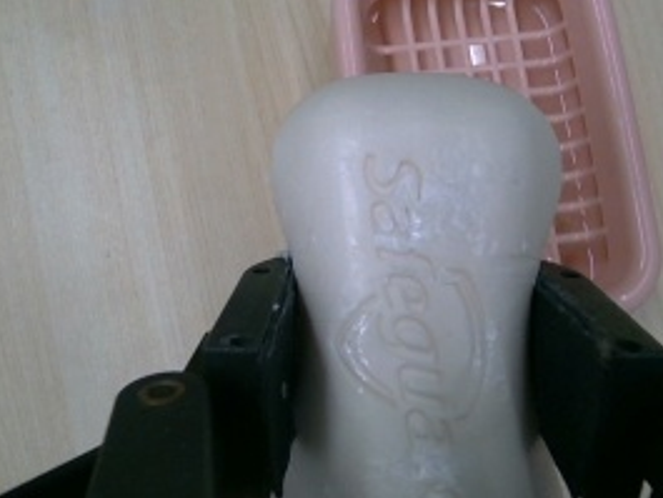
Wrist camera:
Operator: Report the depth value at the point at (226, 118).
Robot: about 193mm
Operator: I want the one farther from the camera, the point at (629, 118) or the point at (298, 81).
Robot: the point at (298, 81)
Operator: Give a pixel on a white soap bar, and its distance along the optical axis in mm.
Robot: (414, 321), 69mm
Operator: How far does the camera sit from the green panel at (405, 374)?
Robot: not visible
